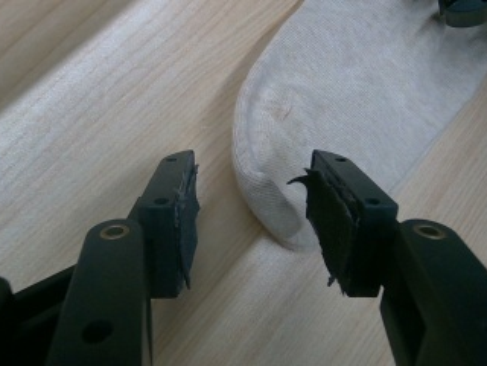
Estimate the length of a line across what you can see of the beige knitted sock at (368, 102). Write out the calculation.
Physical size ≈ 8.4 cm
Edges: (280, 31), (426, 150)
Apparent size = √((426 - 280)² + (150 - 31)²) = 188 px
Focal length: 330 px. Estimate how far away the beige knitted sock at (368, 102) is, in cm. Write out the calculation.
Distance from the camera = focal length × physical size / apparent size = 330 × 8.4 / 188 = 14.7 cm
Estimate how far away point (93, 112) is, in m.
0.113
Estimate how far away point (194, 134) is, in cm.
12.1
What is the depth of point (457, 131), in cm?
15.4
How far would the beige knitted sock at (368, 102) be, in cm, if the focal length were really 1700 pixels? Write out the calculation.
Distance from the camera = focal length × physical size / apparent size = 1700 × 8.4 / 188 = 76.0 cm
